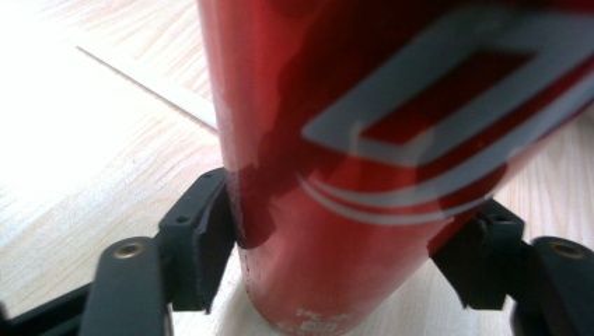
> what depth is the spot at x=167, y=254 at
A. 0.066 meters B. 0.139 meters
A
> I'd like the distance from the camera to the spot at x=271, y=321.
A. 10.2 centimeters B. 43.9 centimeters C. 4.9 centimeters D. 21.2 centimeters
A
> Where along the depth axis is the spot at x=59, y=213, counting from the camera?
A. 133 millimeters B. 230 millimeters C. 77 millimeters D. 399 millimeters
A
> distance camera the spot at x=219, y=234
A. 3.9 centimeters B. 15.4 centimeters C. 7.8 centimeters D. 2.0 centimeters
C
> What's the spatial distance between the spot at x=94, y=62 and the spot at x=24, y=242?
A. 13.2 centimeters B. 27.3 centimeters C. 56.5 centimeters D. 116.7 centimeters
A
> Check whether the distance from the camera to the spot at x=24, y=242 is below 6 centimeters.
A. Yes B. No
B
